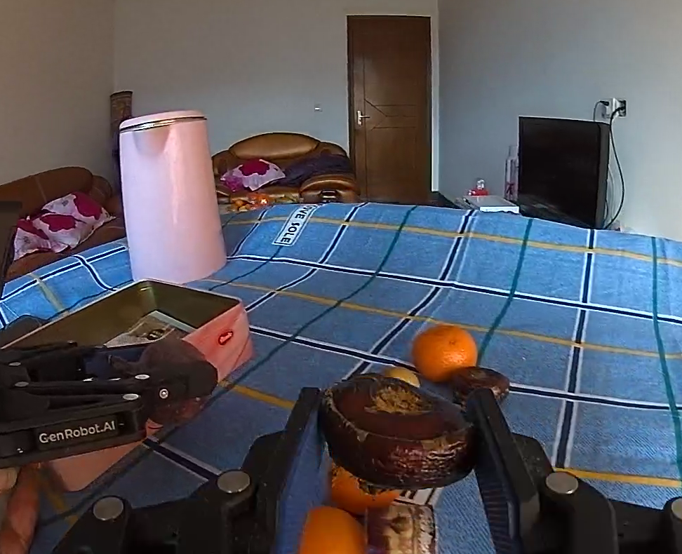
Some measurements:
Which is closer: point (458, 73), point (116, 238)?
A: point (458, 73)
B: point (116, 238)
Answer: B
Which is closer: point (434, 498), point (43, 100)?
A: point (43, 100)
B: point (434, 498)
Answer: B
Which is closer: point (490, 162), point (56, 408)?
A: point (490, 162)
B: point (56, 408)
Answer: B
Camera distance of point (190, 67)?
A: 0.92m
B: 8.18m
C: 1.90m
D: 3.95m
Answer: D
